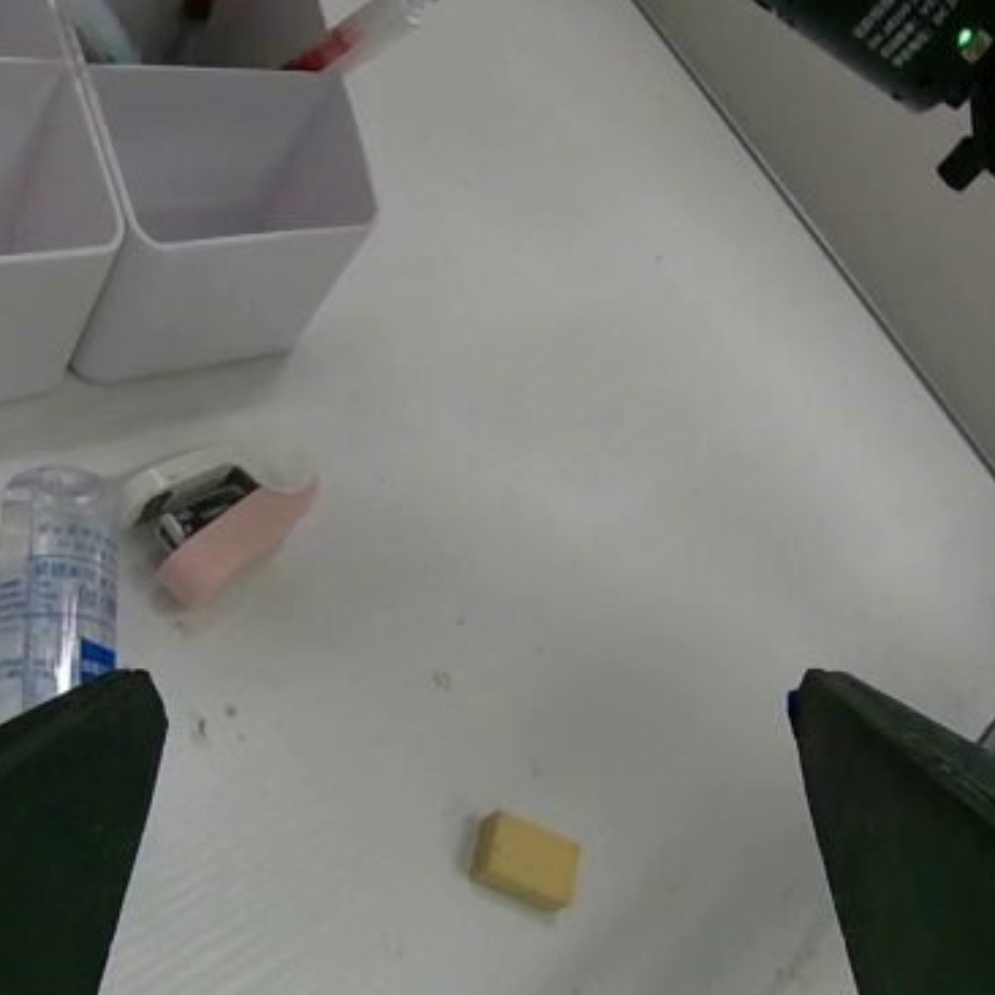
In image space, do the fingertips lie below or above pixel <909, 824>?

above

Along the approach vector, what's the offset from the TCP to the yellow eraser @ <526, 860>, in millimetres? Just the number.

64

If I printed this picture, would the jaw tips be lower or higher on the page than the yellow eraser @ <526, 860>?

higher

